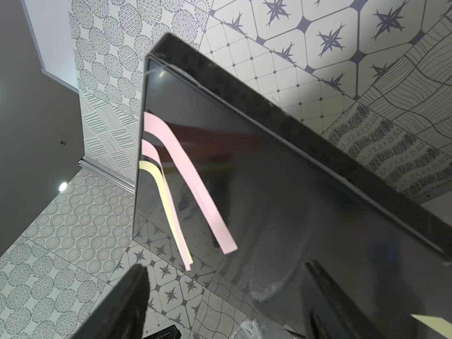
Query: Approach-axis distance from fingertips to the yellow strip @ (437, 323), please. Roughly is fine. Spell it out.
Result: Two centimetres.
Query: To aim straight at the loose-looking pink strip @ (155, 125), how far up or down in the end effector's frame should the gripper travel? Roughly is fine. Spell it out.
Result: Up: three centimetres.
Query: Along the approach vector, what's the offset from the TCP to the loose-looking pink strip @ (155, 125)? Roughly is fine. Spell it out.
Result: Five centimetres.
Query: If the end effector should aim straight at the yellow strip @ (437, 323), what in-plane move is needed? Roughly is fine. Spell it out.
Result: Right: twelve centimetres; down: seven centimetres.
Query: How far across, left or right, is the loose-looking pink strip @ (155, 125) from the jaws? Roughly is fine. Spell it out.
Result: Left: four centimetres.
